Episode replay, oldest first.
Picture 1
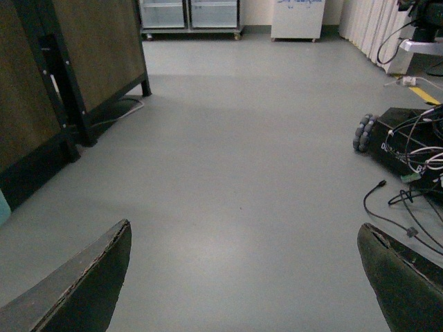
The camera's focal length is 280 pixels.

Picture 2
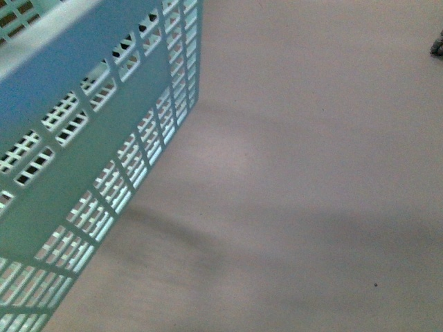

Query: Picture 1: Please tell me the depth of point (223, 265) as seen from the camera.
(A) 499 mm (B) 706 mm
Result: (B)
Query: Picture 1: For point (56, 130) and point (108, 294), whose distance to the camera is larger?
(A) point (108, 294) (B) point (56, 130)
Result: (B)
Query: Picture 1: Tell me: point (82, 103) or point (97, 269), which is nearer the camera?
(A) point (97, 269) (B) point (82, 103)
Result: (A)
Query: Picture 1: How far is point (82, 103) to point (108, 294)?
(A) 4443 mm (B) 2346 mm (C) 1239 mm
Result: (C)
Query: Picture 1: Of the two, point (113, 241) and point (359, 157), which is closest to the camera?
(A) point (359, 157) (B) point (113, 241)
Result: (B)
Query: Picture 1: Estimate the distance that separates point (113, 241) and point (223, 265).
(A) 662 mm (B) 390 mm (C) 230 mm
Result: (A)
